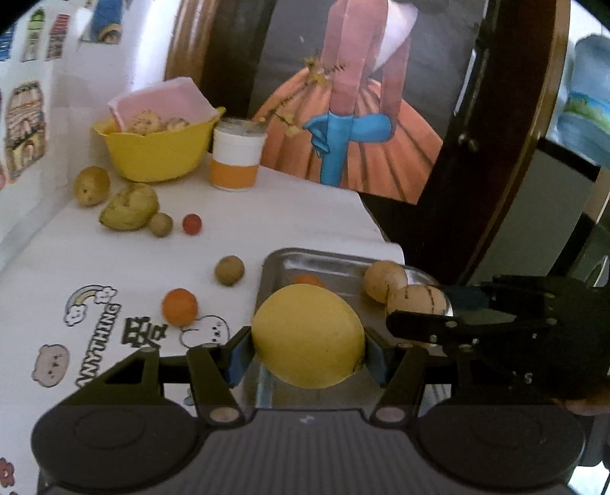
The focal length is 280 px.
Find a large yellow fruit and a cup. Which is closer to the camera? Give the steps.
Large yellow fruit: at (308, 336), depth ≈ 12.0 cm
Cup: at (238, 139), depth ≈ 36.9 cm
Comparison: 12.0 < 36.9
Answer: large yellow fruit
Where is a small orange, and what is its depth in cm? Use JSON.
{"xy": [178, 306], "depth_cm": 19.2}
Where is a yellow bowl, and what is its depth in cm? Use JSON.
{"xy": [166, 155], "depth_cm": 33.8}
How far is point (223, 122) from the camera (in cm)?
37.9
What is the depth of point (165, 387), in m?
0.16
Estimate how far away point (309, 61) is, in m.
0.27
